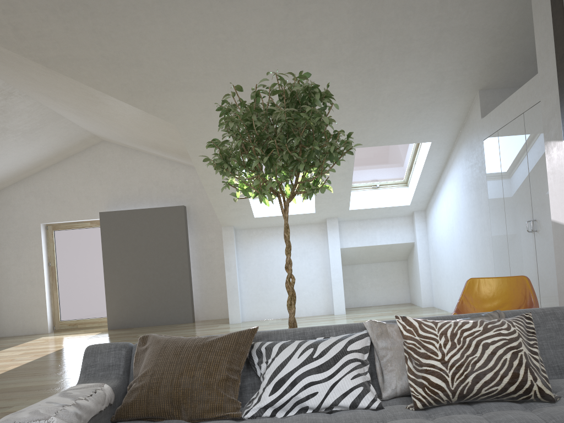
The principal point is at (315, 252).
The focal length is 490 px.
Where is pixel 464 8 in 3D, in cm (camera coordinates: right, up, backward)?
(143, 234, -470)

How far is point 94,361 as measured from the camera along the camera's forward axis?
85.8 inches

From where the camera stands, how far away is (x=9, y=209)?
958cm

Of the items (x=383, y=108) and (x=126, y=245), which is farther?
(x=126, y=245)

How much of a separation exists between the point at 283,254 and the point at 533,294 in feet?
17.5

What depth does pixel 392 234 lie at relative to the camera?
29.0 feet

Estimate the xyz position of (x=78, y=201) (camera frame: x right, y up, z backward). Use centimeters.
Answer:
(-466, 100, -960)

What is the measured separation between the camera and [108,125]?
752cm

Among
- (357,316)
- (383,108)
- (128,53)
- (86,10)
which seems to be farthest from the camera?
(357,316)

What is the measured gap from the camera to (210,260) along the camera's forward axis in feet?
31.5

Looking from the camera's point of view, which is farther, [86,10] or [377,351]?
[86,10]

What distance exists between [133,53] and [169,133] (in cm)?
182

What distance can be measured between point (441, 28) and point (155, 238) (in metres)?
6.47

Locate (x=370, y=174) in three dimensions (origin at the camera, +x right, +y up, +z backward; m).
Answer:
(0.91, 1.29, -8.15)

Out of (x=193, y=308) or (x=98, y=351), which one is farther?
(x=193, y=308)

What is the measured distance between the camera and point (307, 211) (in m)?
8.42

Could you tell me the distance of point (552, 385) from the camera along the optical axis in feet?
6.48

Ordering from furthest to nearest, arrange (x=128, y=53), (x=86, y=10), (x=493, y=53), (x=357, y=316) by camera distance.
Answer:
(x=357, y=316) > (x=493, y=53) > (x=128, y=53) > (x=86, y=10)

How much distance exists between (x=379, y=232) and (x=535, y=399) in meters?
7.12

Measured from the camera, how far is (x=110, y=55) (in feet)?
16.0

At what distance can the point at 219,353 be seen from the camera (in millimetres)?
2013

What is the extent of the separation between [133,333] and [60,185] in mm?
3516

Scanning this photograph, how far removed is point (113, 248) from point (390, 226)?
5.21 m
